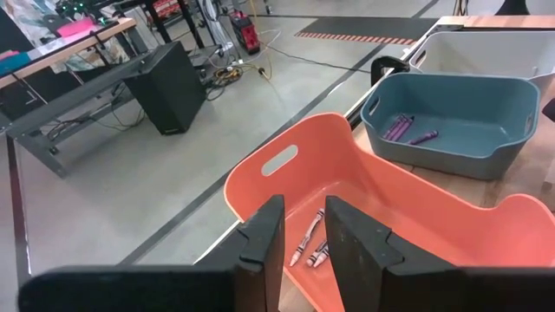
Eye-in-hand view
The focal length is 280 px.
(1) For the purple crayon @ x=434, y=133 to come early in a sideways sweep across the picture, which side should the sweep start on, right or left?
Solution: right
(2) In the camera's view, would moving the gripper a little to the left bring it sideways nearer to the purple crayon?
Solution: no
